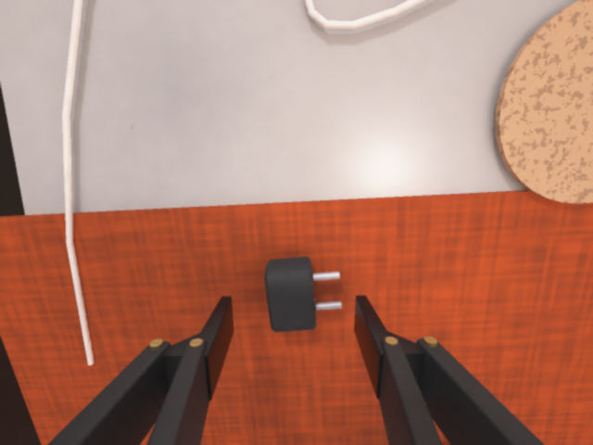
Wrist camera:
Prompt: Ignoring left-right and up-down, how far ahead of the fingers along the tool axis is point 217,31?
Response: Approx. 3.4cm.

Prompt: wrist cam: the plug above or below the jaws' center line, how far
Response: You need 0.9cm up.

Prompt: In which direction and by how much should the end effector translate sideways to align with point 271,431?
Response: Maybe 1.6cm left.

Prompt: Tell me whether the hand should shift up or down, as the wrist camera sees it, to point at point 328,89.
Response: It has to go up to point at point 328,89.

